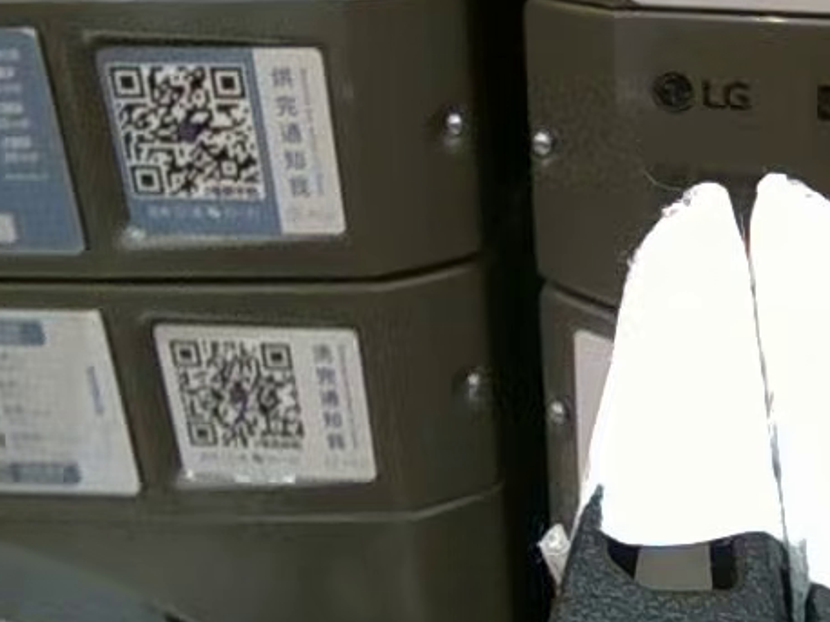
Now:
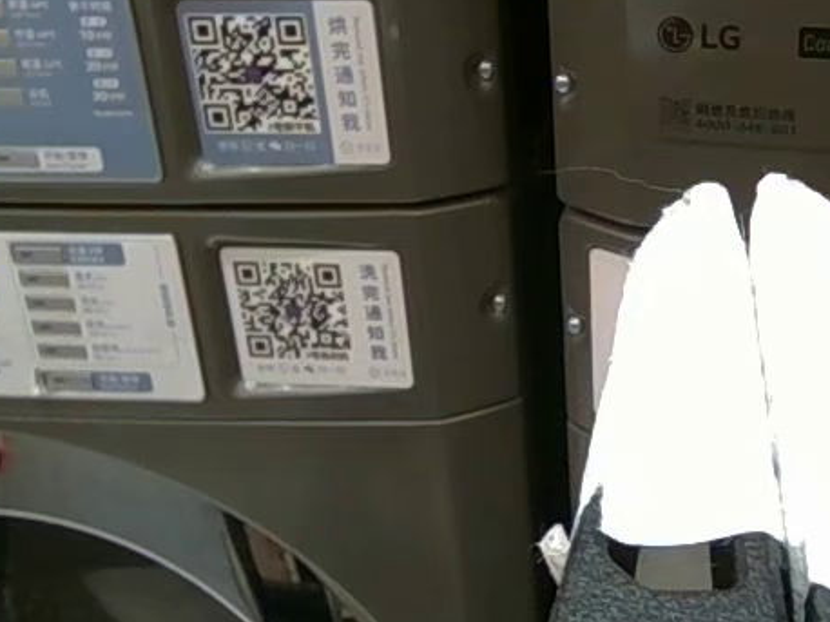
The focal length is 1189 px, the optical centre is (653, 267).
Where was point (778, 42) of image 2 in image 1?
[793, 102]
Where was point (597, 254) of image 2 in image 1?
[582, 336]
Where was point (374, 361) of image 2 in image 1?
[331, 451]
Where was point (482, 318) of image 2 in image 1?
[455, 400]
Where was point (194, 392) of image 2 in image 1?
[129, 484]
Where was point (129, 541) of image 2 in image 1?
out of view
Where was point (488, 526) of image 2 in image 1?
out of view
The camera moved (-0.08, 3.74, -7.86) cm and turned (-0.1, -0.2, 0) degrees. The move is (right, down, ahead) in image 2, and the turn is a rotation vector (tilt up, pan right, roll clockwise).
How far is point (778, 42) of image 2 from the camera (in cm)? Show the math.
Same point in image 1: (793, 102)
Lens distortion: small
Without the rotation = (793, 102) rotated by (0.1, 0.2, 0) degrees = (797, 100)
Disparity in y = 100 - 42 = 58 px
Pixels from centre = 100 - 267 = -167 px
Depth = (focal length * move down - pixels from centre * move ahead) / disparity = (1189 * 3.74 - (-167) * (-7.86)) / 58 = (4446.86 - 1312.62) / 58 = 3134.24 / 58 = 54.0 cm
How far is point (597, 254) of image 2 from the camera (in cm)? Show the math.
Same point in image 1: (582, 336)
Lens distortion: small
Without the rotation = (582, 336) rotated by (0.1, 0.2, 0) degrees = (586, 334)
Disparity in y = 334 - 254 = 80 px
Pixels from centre = 334 - 267 = 67 px
Depth = (focal length * move down - pixels from centre * move ahead) / disparity = (1189 * 3.74 - 67 * (-7.86)) / 80 = (4446.86 - (-526.62)) / 80 = 4973.48 / 80 = 62.2 cm
